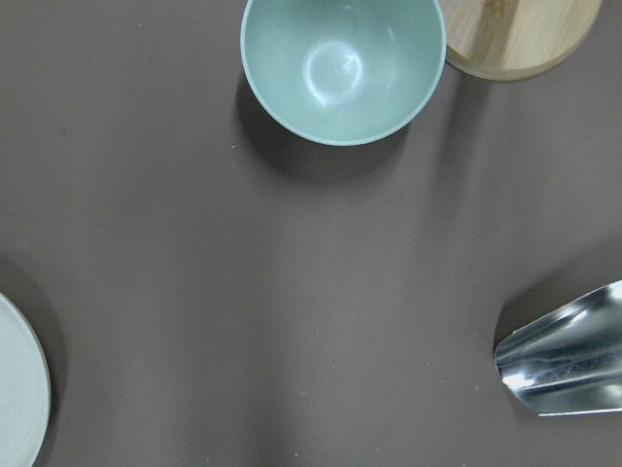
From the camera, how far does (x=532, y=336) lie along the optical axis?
340 millimetres

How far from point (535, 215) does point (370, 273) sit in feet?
0.452

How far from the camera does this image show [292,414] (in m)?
0.358

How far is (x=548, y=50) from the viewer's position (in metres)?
0.343

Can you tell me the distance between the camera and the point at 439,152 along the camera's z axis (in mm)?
353

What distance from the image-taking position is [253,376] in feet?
1.169

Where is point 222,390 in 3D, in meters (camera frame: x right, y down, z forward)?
(-0.071, 0.126, 0.356)

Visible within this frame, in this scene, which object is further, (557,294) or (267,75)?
(557,294)

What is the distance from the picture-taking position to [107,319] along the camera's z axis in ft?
1.161

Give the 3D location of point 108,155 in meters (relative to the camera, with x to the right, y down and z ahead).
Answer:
(-0.159, -0.060, 0.350)

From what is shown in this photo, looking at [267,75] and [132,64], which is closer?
[267,75]

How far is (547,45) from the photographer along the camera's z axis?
34.3 cm

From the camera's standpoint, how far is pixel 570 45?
343 millimetres

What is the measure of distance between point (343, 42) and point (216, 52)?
0.099 meters

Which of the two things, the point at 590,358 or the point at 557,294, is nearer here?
the point at 590,358

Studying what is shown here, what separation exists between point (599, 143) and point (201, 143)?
313mm

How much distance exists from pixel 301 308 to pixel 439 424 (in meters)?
0.144

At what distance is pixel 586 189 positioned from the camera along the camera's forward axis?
355 millimetres

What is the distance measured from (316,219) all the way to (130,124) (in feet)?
0.532

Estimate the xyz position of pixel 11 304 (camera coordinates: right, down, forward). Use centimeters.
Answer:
(-22.0, 5.3, 32.8)

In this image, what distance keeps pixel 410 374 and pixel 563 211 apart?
0.579 feet
